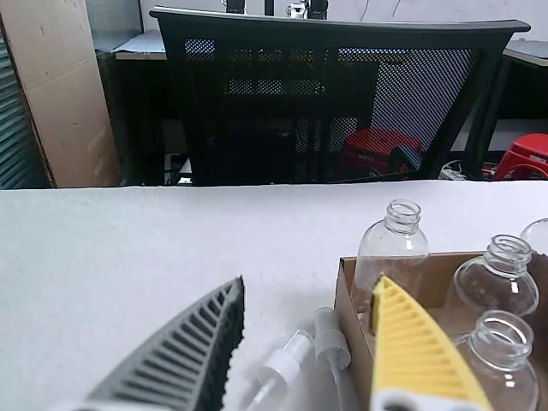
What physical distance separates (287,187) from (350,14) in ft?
5.905

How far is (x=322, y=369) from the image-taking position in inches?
10.95

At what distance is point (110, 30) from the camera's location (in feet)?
5.332

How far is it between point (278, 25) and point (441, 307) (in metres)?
0.396

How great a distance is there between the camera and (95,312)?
0.319 m

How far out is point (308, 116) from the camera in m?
0.644

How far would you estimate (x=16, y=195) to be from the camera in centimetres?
48.1

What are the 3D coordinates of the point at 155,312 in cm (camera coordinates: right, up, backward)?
(-9.9, -8.7, -32.1)

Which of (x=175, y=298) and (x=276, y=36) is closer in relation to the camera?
(x=175, y=298)

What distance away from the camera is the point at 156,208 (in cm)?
46.0

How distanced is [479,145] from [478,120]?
0.149m

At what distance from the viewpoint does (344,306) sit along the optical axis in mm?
291

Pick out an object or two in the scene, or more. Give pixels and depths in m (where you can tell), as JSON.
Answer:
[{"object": "black mesh chair", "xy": [342, 103]}, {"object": "box wall", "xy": [350, 303], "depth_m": 0.274}]

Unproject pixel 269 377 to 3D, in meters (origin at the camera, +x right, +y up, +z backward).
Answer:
(-0.004, -0.117, -0.267)

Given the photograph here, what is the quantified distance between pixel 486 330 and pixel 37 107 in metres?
1.244

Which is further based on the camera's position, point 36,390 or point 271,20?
point 271,20

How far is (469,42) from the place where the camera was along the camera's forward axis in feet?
1.693

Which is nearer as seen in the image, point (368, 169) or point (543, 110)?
point (368, 169)
